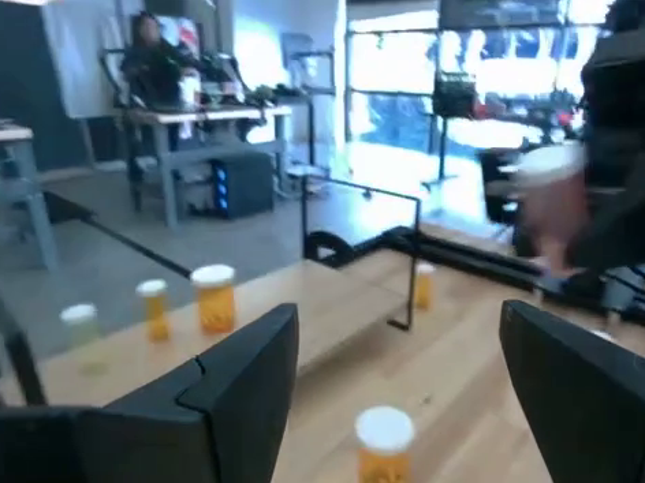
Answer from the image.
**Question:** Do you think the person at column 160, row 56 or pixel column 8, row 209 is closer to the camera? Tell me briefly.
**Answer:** Going with pixel column 8, row 209.

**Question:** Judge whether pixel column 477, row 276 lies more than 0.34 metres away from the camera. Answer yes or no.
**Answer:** yes

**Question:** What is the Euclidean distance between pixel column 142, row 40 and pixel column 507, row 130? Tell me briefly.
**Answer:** Best guess: 3.21 metres.

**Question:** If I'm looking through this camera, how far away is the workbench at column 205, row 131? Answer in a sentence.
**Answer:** Its depth is about 3.81 metres.

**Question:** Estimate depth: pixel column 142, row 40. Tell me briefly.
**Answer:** Estimated at 3.68 metres.

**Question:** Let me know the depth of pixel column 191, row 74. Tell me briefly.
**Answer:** Around 3.69 metres.

